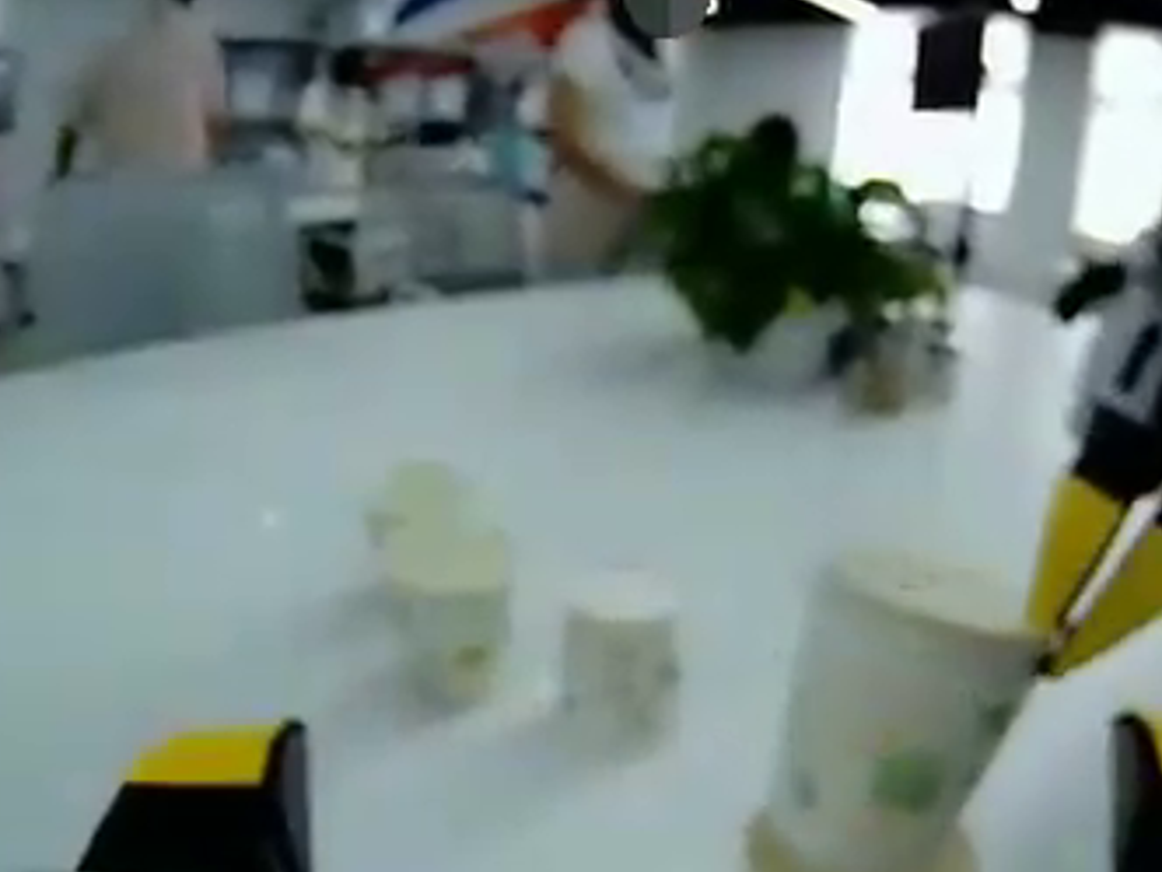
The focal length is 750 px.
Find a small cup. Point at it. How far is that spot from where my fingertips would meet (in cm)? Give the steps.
Where the fingertips would meet: at (680, 698), depth: about 12.4 cm
Small cup: at (624, 660), depth: about 31.7 cm
Forward = object depth - fingertip depth = 31.7 - 12.4 = 19.3 cm
Right of the fingertips: about -2.8 cm
Down from the fingertips: about 6.0 cm
Distance = sqrt(forward^2 + right^2 + down^2) = sqrt(19.3^2 + (-2.8)^2 + 6.0^2) = 20.4 cm
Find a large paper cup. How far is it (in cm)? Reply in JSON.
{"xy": [890, 758], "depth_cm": 15.9}
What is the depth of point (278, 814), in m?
0.075
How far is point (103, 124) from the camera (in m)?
1.571
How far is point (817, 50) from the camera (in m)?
5.813
